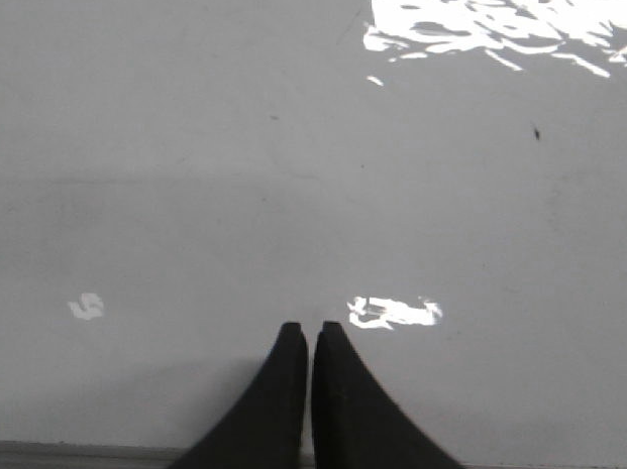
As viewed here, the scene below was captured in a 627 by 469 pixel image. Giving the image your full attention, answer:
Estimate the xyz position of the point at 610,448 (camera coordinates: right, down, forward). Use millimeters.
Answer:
(81, 59, 140)

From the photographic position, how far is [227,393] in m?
0.141

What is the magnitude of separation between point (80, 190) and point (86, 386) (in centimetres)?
5.5

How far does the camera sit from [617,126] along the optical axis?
0.145 meters

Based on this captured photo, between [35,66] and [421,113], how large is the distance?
11.4 centimetres

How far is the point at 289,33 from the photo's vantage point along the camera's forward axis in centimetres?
14.6

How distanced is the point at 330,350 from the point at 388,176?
64 millimetres

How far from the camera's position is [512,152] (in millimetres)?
145

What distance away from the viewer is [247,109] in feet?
0.480

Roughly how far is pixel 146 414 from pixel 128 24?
0.112m

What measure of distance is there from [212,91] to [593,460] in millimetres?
149

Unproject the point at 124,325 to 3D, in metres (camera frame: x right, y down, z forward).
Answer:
(-0.053, 0.026, 0.142)

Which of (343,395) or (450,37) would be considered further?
(450,37)

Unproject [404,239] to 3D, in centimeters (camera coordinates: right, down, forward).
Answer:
(2.6, 0.1, 14.4)

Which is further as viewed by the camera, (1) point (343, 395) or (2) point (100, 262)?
(2) point (100, 262)

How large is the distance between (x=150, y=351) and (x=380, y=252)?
0.232ft

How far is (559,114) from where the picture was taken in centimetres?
14.5

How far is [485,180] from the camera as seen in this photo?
0.474 feet

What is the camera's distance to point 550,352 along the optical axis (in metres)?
0.142

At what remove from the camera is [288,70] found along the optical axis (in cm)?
14.6

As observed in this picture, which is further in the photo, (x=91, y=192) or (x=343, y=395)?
(x=91, y=192)
